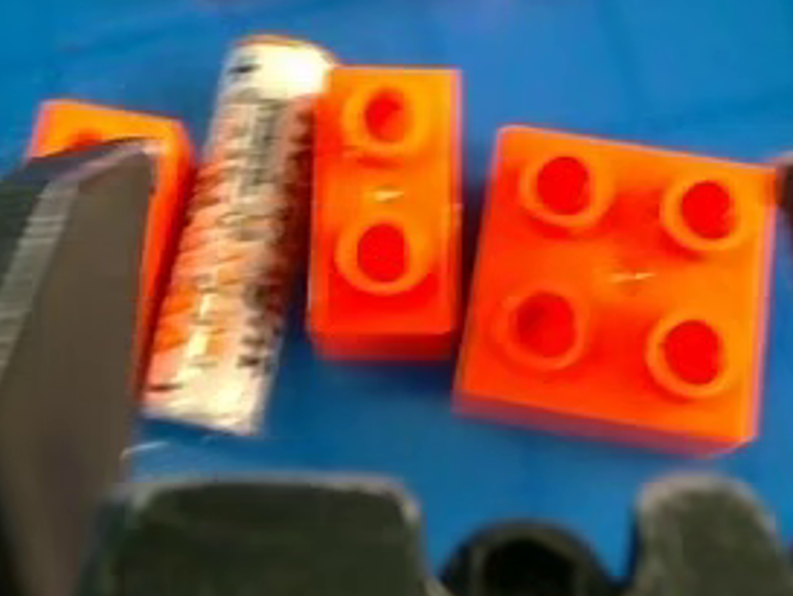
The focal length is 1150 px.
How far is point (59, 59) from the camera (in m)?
0.151
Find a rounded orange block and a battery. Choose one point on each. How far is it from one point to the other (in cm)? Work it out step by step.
Rounded orange block: pixel (620, 300), depth ≈ 12.1 cm
Battery: pixel (219, 329), depth ≈ 12.8 cm
Offset in the image plane ≈ 4.3 cm
Depth offset = 12.8 - 12.1 = 0.7 cm
Total distance = sqrt(offset in the image plane^2 + depth offset^2) = sqrt(4.3^2 + 0.7^2) = 4.4 cm
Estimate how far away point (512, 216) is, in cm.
12.5
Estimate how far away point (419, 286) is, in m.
0.125
